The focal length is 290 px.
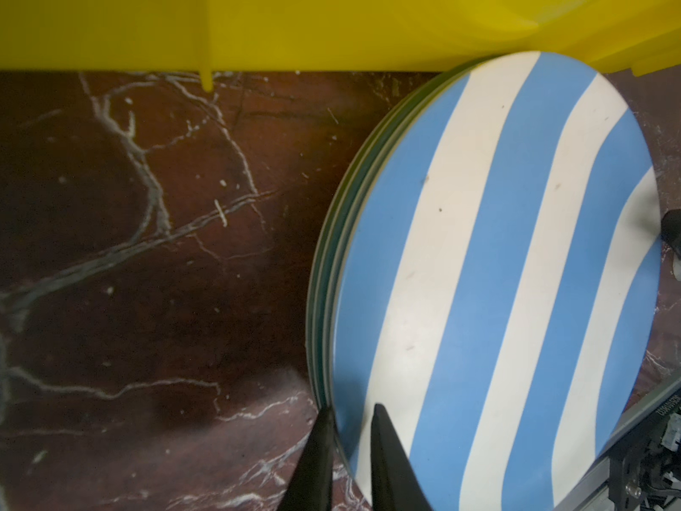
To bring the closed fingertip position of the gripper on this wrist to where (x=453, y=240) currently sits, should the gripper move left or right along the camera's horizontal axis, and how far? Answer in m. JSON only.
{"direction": "right", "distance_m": 0.039}

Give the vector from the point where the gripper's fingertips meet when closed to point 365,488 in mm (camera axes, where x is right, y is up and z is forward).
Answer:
(6, -25, 5)

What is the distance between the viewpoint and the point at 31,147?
0.282 ft

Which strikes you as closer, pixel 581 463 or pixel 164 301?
pixel 164 301

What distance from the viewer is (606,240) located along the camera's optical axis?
0.464 ft

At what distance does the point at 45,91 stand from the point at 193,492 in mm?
138

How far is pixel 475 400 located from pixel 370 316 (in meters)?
0.067

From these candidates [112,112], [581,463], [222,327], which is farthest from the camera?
[581,463]

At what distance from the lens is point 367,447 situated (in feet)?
0.322

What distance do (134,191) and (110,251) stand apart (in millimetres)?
19

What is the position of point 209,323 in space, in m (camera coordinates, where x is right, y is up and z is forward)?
(-0.049, -0.024, 0.110)

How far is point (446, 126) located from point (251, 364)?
0.112 m

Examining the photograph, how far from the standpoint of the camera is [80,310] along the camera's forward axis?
9.5 centimetres

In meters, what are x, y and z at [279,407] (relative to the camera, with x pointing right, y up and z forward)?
(-0.026, -0.061, 0.125)

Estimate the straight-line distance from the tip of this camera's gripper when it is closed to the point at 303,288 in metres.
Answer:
0.051

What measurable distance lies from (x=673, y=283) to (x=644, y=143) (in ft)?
0.752

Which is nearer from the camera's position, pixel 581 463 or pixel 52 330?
pixel 52 330

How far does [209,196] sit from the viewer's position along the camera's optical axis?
10.5cm

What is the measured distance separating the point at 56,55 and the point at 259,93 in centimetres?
5.4

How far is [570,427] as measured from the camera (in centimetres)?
14.8

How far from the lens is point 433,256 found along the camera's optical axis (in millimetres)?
102

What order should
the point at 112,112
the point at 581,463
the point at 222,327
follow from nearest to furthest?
the point at 112,112 → the point at 222,327 → the point at 581,463

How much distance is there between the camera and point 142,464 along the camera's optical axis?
0.353 ft

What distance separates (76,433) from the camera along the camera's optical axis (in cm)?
9.9

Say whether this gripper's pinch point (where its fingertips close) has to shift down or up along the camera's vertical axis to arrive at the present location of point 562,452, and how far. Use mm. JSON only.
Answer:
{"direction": "down", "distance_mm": 47}

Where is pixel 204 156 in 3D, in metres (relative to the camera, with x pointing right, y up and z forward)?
(-0.047, 0.032, 0.102)

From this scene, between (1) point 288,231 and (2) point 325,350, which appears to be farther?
(1) point 288,231
